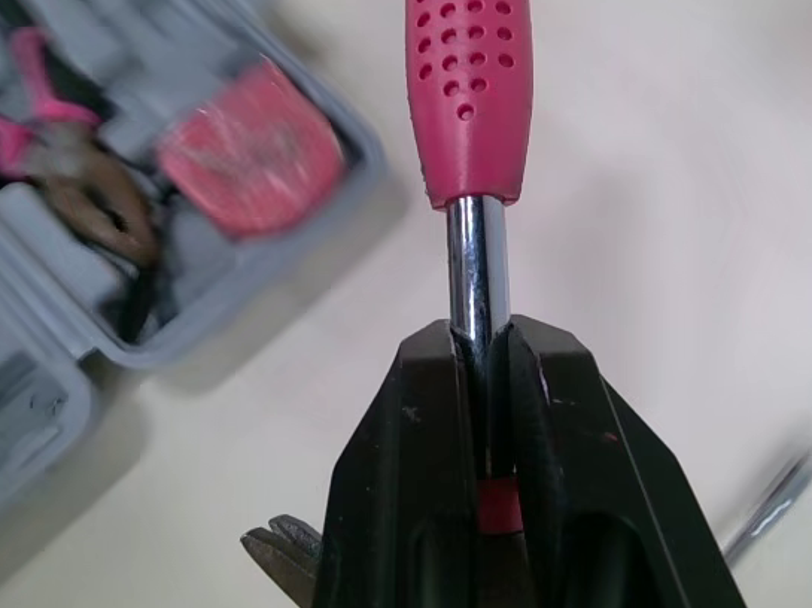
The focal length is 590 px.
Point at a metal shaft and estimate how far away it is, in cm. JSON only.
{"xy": [474, 218], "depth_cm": 9.8}
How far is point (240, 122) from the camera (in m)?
0.203
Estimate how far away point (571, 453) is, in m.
0.062
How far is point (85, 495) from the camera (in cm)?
17.7
